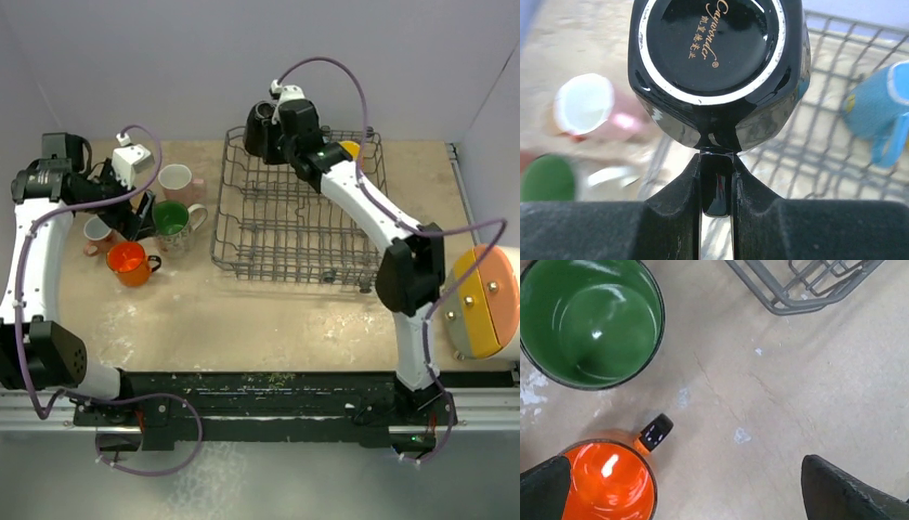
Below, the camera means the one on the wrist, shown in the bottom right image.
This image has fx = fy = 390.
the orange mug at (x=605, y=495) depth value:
0.375m
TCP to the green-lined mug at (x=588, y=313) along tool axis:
0.220m
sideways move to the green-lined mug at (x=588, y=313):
Left: 0.099m
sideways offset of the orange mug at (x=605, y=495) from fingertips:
Left: 0.088m
